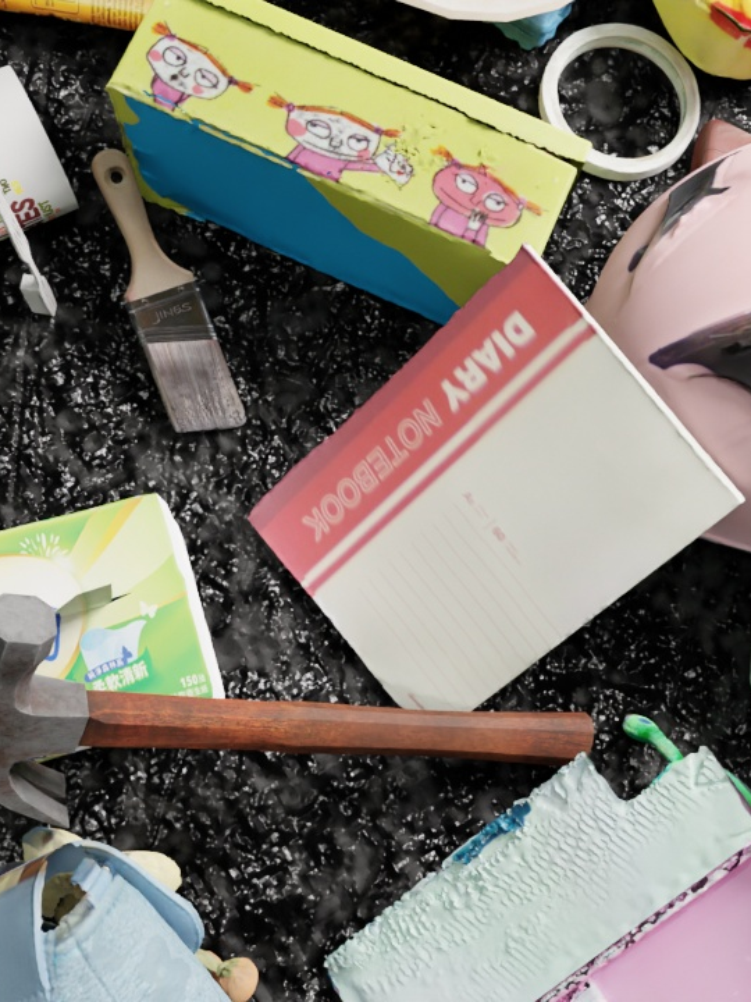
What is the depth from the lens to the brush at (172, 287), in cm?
65.0
